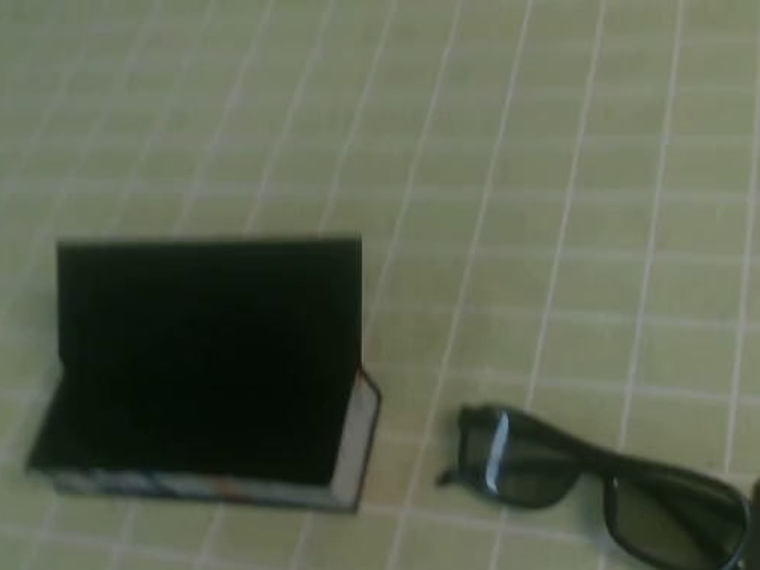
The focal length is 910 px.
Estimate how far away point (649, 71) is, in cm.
56.0
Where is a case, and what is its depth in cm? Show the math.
Pixel: (205, 370)
Edges: (59, 353), (366, 376)
Size in the image = sqrt((366 - 59)^2 + (376 - 353)^2) = 308 px
Actual size: about 16.1 cm
Distance = focal length * actual size / size in the image = 910 * 16.1 / 308 = 47.6 cm
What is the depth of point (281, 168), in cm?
60.1
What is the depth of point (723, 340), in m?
0.456
